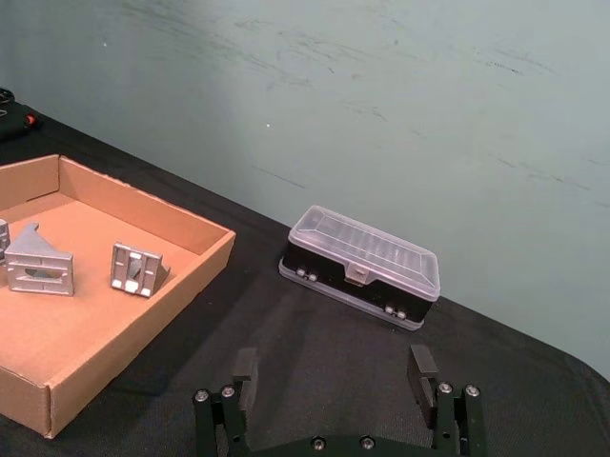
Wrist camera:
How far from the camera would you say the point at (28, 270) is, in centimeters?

Looks like 25.7 cm.

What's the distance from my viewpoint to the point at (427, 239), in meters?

Roughly 0.698 m from the viewpoint.

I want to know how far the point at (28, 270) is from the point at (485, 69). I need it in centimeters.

I'd say 62.9 cm.

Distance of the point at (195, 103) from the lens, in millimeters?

About 760 mm.

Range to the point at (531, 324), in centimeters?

I'd say 68.7 cm.

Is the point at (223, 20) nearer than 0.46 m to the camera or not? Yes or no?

No

